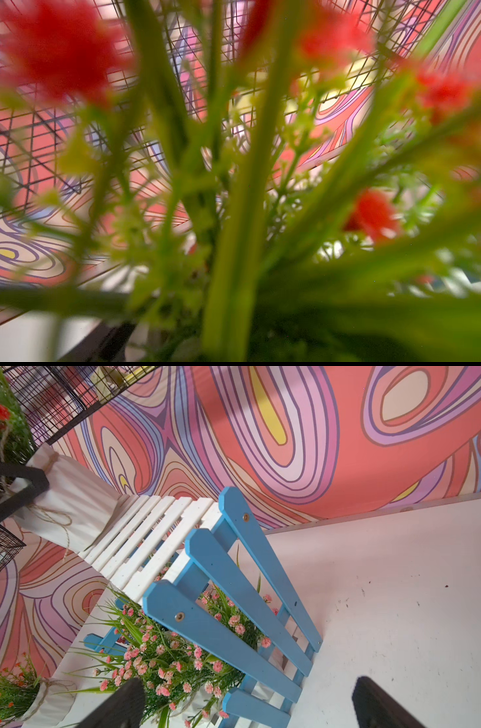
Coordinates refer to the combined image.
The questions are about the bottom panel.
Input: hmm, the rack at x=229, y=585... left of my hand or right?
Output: left
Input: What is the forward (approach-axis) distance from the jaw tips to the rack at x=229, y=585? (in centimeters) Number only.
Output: 8.4
